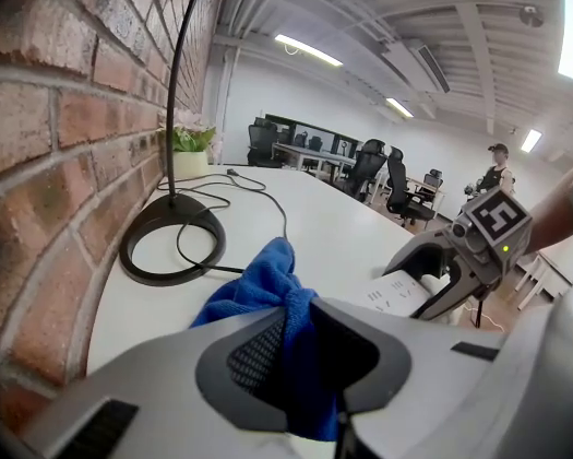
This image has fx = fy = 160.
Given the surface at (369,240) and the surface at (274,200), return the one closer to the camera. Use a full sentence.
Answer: Measured from the camera, the closer of the surface at (369,240) and the surface at (274,200) is the surface at (369,240).
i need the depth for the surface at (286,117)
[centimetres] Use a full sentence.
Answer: The surface at (286,117) is at a depth of 328 cm.
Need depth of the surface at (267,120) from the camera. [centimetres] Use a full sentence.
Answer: By my estimate, the surface at (267,120) is 257 cm from the camera.
